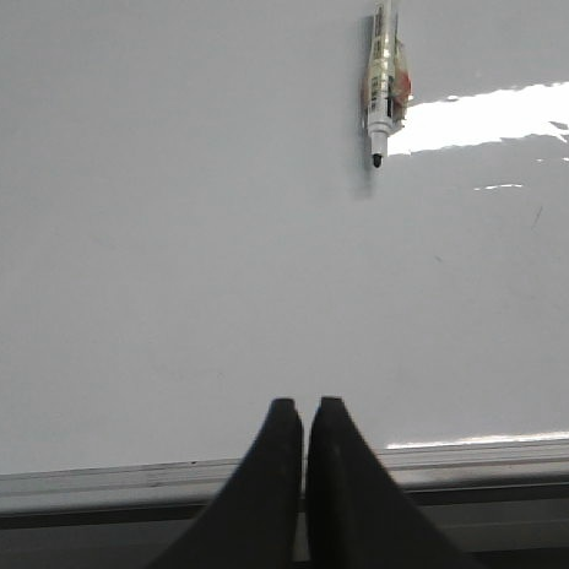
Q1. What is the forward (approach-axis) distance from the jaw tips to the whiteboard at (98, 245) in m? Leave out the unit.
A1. 0.249

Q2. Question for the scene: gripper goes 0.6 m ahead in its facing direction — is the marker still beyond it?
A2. no

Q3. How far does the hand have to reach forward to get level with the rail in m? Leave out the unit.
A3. 0.157

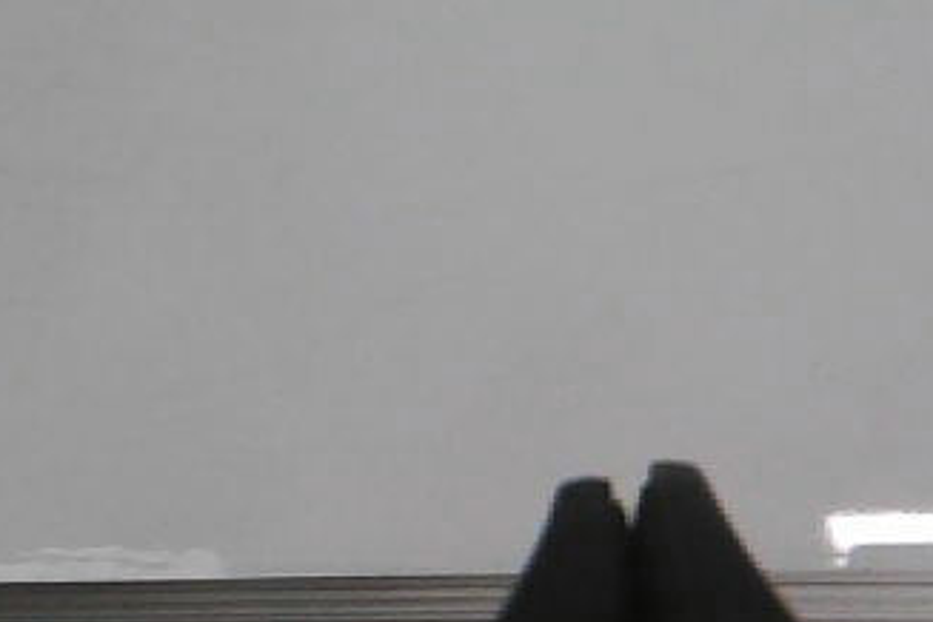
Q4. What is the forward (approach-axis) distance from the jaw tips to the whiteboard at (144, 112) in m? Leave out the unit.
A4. 0.241

